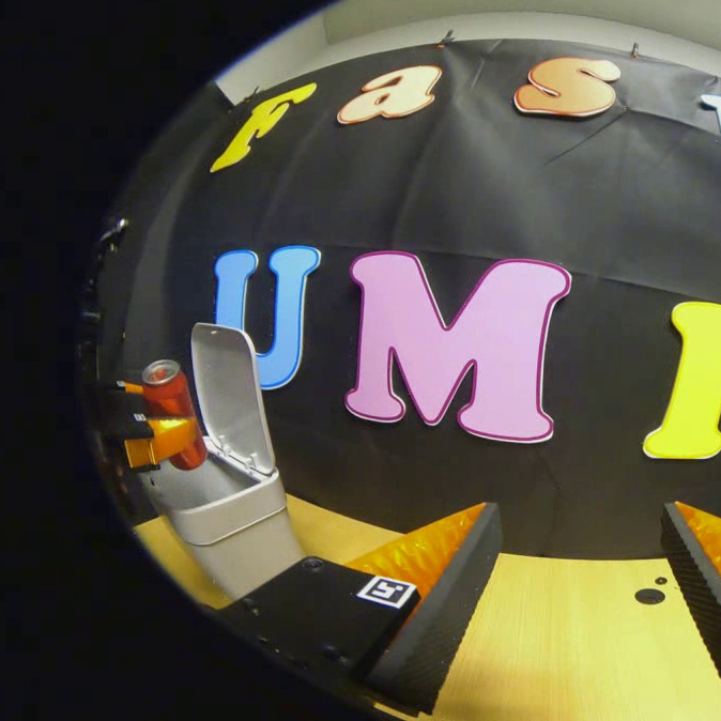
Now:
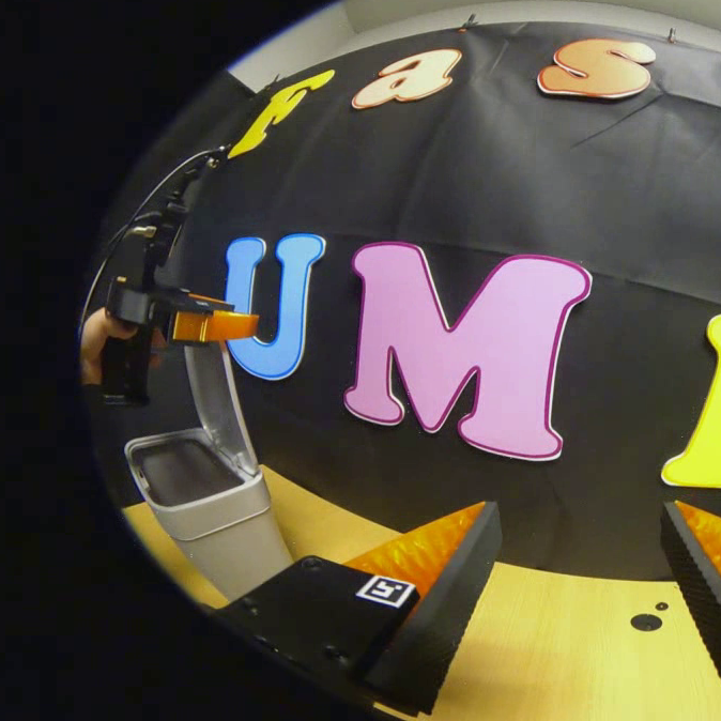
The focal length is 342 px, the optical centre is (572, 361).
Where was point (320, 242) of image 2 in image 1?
[315, 253]
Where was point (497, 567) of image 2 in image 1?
[500, 560]
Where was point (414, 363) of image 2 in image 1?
[414, 361]
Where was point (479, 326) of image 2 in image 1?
[474, 324]
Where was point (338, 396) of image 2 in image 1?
[339, 399]
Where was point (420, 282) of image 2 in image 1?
[418, 287]
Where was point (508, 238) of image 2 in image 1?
[495, 244]
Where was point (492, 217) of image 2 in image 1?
[480, 227]
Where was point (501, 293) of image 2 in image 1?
[492, 294]
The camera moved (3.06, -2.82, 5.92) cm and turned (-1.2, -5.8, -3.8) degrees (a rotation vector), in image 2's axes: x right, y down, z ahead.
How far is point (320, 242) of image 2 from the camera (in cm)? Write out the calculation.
Same point in image 1: (315, 253)
Lens distortion: too large to triangulate
Estimated depth ≈ 40.6 cm
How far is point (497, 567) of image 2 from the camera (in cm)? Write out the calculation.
Same point in image 1: (500, 560)
Lens distortion: too large to triangulate
Estimated depth ≈ 51.5 cm
